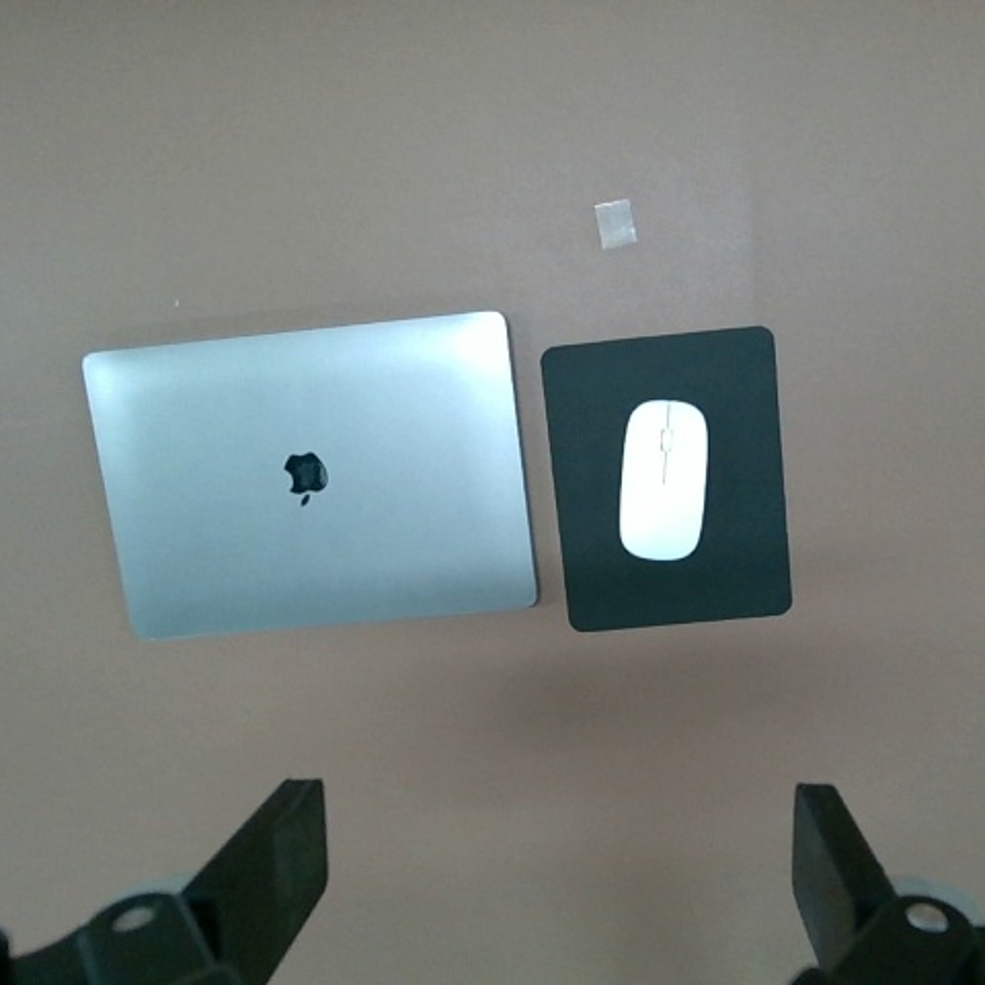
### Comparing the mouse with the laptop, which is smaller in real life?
mouse

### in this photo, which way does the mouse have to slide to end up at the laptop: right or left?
left

